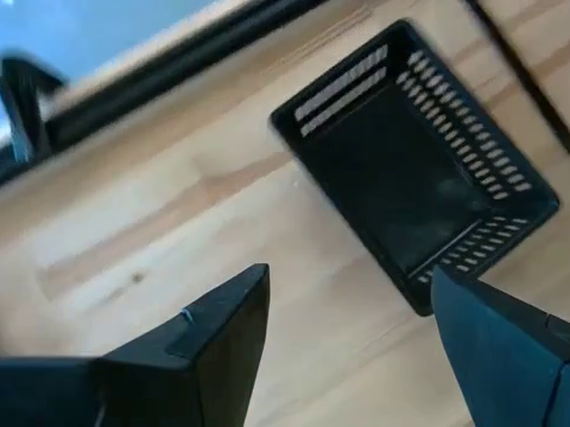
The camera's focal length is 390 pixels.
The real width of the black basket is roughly 15.6 cm.
